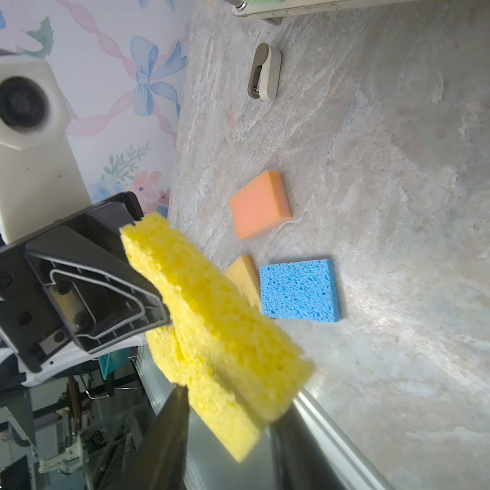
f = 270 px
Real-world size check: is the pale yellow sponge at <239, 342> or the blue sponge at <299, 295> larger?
blue sponge
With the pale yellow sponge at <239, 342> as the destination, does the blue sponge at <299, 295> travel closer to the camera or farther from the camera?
closer
